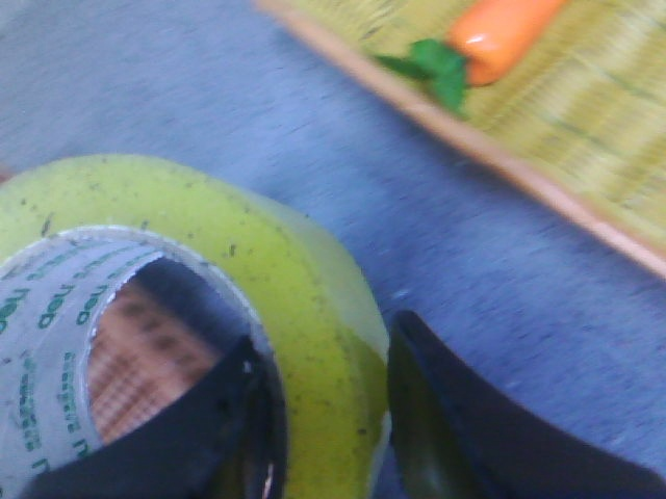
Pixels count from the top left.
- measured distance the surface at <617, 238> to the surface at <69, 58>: 36 cm.
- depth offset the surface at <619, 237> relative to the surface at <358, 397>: 11 cm.
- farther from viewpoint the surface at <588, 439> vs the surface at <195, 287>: The surface at <195, 287>.
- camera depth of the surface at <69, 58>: 36 cm.
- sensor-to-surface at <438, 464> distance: 7 cm.
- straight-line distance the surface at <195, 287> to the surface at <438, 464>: 24 cm.
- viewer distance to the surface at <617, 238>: 20 cm.
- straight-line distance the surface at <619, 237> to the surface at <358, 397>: 15 cm.
